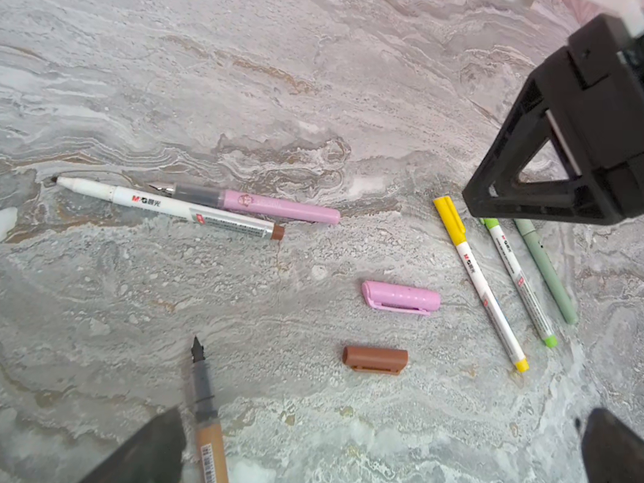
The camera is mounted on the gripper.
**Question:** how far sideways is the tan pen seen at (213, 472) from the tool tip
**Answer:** Just about 8.1 centimeters to the left.

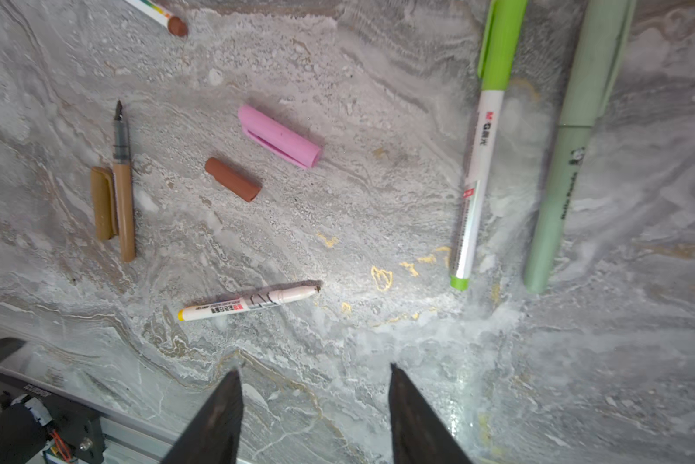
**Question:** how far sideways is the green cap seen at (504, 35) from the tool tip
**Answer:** Just about 9.0 centimeters to the right.

